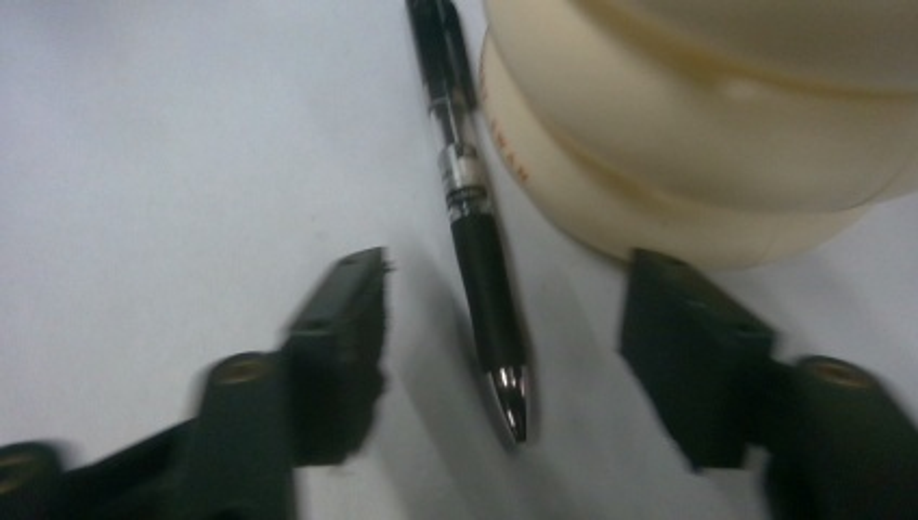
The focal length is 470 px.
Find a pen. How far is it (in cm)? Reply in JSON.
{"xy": [483, 241], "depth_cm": 11.7}
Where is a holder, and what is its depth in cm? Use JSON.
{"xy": [696, 152], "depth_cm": 7.0}
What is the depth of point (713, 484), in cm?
10.6
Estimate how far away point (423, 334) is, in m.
0.119
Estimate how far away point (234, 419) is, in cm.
5.5
